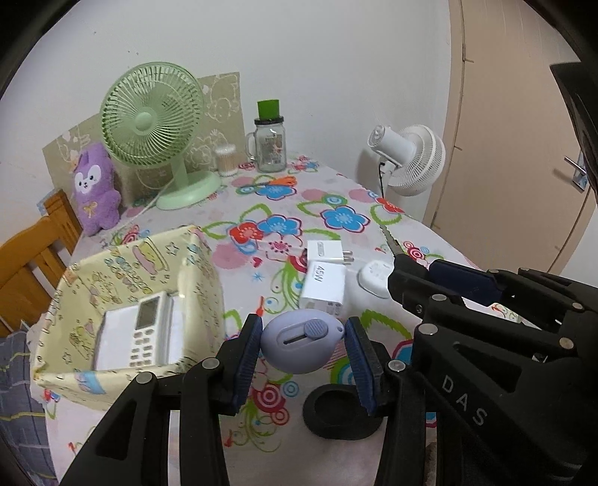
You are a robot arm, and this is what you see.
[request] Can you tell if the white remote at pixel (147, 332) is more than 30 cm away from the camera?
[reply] Nope.
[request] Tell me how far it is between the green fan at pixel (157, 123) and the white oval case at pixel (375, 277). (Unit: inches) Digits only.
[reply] 16.6
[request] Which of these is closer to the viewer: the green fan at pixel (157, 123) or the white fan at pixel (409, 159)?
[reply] green fan
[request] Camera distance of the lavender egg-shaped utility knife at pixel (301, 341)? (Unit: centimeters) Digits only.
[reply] 11.1
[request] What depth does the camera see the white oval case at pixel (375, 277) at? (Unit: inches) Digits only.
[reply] 10.3
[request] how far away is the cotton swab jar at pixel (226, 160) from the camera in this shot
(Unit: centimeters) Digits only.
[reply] 53.0
